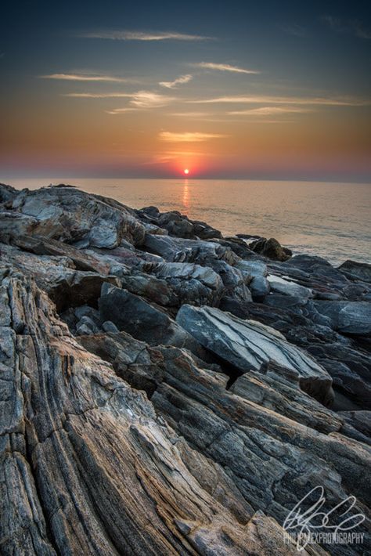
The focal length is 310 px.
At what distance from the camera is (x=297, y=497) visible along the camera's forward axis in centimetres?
764

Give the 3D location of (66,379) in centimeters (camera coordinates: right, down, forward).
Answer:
(-340, 290, 884)

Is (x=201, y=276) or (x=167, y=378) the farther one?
(x=201, y=276)

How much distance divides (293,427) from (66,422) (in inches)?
261

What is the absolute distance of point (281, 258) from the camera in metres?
55.8

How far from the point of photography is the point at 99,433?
7289mm

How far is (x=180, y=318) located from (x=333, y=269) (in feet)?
119

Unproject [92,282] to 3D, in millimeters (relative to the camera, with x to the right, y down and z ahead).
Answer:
(-5442, 253, 18094)

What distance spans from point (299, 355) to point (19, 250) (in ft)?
60.4

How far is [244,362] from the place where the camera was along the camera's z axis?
1382 cm

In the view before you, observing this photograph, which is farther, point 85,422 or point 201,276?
point 201,276

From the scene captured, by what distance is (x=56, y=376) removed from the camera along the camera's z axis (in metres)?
8.83

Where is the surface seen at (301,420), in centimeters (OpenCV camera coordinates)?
(396, 484, 1050)

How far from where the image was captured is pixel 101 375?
9.53 m

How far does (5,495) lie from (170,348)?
724 cm

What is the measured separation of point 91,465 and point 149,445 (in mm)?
1419

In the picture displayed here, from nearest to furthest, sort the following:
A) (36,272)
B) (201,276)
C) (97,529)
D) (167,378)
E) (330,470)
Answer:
(97,529) → (330,470) → (167,378) → (36,272) → (201,276)

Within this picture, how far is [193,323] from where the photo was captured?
52.9 ft

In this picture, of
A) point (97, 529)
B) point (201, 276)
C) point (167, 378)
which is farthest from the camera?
point (201, 276)

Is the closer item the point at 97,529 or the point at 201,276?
the point at 97,529

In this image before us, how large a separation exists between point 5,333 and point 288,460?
922cm

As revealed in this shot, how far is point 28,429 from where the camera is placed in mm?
7066

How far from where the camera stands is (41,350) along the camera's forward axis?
384 inches
